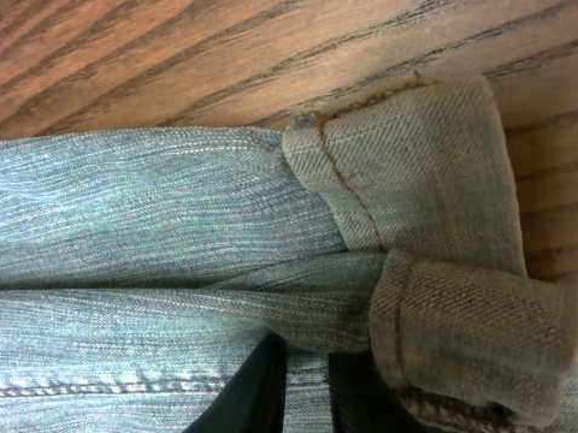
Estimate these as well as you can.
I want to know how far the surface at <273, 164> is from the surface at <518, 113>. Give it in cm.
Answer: 5.2 cm
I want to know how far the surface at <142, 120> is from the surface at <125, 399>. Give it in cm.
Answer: 8.2 cm
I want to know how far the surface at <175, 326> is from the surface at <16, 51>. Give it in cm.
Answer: 8.7 cm
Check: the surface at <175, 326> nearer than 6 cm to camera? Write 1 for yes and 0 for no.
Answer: 0
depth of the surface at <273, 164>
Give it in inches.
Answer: 3.4 in
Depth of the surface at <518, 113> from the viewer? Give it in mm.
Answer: 77 mm
